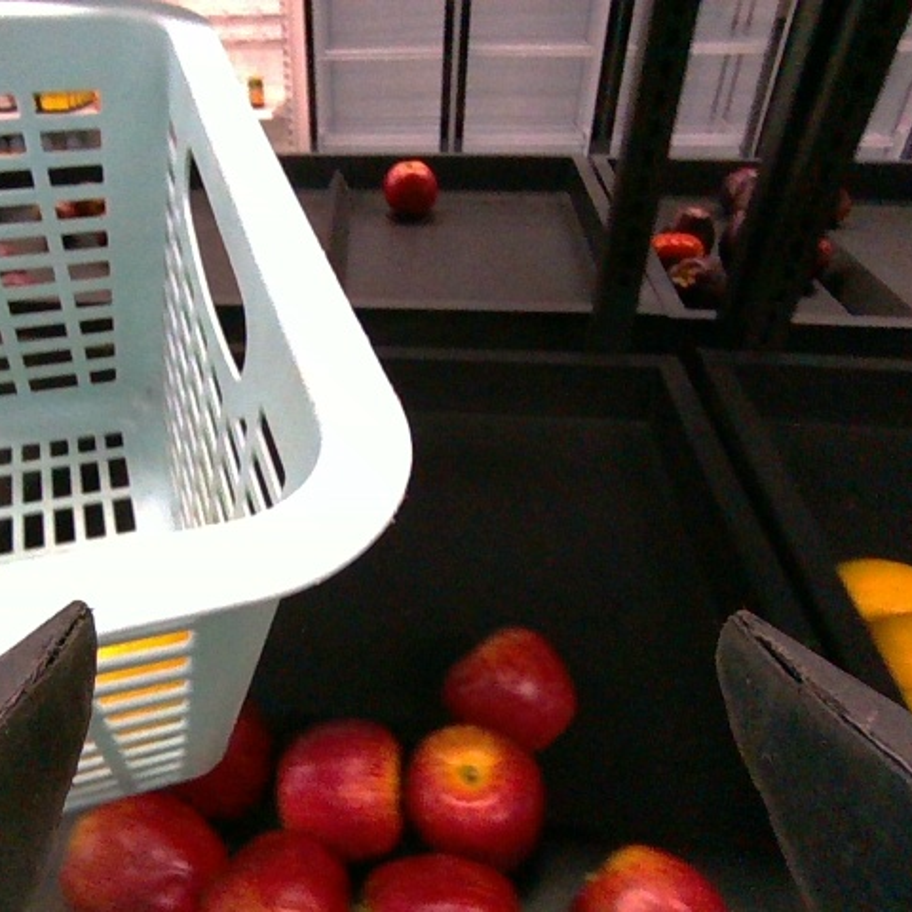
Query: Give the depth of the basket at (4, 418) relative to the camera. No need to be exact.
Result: about 37 cm
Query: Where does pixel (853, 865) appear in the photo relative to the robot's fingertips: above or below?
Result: below
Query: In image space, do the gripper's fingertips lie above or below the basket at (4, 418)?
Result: below
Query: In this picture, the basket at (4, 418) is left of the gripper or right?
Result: left
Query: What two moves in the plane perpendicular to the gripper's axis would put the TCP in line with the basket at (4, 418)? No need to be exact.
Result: 18 cm left and 10 cm down
